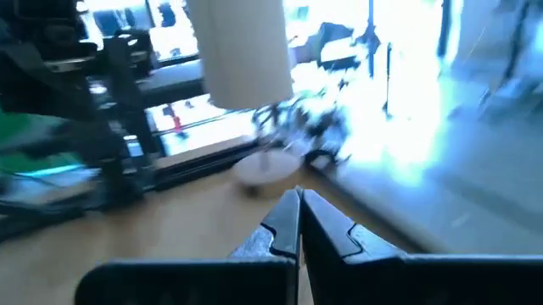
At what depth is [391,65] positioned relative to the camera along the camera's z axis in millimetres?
3228

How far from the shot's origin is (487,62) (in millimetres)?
3583

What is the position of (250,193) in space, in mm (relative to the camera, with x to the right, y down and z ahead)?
(-48, 74, 510)

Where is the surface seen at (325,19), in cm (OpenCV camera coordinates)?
(55.5, -152.7, 313.5)

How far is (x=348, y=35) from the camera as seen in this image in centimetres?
296.9

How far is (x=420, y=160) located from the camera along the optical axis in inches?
85.64

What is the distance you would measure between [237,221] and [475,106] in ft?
11.312

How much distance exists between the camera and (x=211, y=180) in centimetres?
60.1

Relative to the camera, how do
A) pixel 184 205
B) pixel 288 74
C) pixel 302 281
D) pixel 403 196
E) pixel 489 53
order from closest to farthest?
pixel 302 281 → pixel 288 74 → pixel 184 205 → pixel 403 196 → pixel 489 53

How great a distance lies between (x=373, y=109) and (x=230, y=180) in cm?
311.9

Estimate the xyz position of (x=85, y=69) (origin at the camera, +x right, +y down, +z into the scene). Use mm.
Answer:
(-195, -85, 278)

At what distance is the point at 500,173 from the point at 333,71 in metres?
2.185

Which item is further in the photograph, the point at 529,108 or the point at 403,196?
the point at 529,108

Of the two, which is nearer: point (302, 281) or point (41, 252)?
point (302, 281)

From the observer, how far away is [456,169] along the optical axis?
2.004 meters

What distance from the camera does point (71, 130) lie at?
475mm

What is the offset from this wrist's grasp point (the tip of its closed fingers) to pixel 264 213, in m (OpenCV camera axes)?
(-0.032, 0.084, 0.359)

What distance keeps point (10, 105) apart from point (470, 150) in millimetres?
2663

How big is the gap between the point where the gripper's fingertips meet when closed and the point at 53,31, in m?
0.284

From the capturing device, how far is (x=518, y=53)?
126.39 inches

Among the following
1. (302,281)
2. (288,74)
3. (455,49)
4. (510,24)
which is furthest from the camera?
(455,49)

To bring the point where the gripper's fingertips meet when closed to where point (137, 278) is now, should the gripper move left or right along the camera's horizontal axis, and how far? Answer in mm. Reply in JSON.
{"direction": "left", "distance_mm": 28}

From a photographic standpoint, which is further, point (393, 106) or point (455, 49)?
point (455, 49)

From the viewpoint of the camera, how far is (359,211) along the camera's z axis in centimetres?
43.3

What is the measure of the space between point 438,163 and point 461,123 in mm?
887

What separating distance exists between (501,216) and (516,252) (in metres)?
0.279

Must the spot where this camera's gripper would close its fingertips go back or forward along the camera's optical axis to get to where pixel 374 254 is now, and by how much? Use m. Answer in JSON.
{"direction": "back", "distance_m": 0.050}
